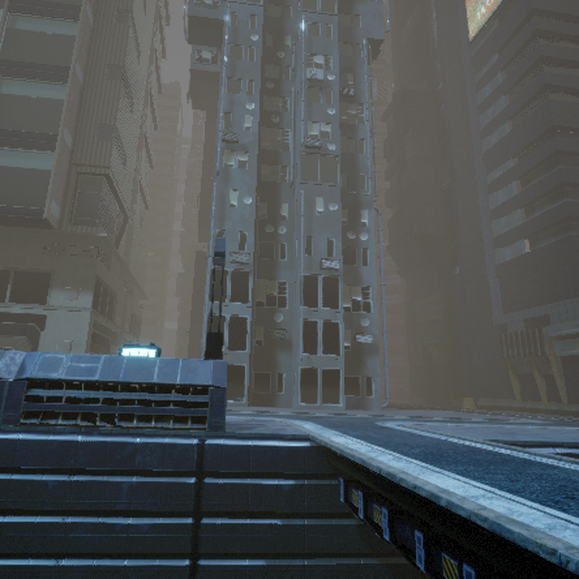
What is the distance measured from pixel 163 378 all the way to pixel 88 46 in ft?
113

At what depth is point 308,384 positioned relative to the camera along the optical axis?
86.6 ft

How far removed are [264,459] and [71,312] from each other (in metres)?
23.7

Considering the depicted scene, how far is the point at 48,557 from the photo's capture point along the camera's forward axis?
10026mm

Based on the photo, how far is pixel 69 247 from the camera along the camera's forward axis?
32.4m

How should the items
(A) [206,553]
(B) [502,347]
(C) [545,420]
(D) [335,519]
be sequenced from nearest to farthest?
(A) [206,553] → (D) [335,519] → (C) [545,420] → (B) [502,347]

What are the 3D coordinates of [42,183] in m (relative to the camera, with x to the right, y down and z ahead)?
(-17.90, -7.71, 28.38)

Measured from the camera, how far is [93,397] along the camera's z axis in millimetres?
11223

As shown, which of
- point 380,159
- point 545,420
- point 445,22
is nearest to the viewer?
point 545,420

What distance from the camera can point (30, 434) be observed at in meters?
10.4

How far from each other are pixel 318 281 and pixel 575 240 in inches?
817

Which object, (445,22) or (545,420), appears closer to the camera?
(545,420)

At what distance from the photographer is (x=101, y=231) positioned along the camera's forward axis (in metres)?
31.0

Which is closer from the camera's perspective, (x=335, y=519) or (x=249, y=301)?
(x=335, y=519)

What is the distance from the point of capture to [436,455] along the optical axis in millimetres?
9256

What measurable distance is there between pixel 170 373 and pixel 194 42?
3350 centimetres

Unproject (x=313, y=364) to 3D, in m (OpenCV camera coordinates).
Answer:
(1.39, 4.62, 26.47)

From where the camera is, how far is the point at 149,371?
11964 millimetres

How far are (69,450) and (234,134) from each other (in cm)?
2359

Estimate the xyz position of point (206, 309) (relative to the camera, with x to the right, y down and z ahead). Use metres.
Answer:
(-5.22, 1.21, 25.59)

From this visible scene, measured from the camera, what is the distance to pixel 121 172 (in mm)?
36455

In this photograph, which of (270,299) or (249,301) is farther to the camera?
(270,299)

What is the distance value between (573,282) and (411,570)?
29.6 meters
